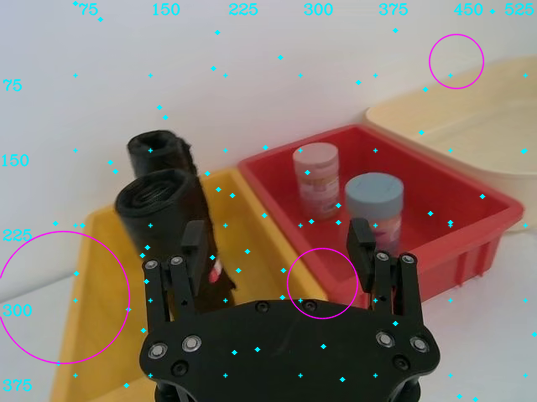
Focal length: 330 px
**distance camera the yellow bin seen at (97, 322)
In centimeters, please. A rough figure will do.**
Around 27 cm.

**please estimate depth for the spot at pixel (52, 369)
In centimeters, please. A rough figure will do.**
Around 30 cm.

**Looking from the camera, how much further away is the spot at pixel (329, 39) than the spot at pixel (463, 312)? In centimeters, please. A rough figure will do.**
Around 14 cm.

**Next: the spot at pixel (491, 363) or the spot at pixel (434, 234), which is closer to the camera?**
The spot at pixel (491, 363).

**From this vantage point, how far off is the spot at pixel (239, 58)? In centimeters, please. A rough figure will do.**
Around 38 cm.

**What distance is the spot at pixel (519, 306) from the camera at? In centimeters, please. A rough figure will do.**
Around 27 cm.

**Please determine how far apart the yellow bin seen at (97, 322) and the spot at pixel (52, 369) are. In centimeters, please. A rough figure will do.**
Around 8 cm.

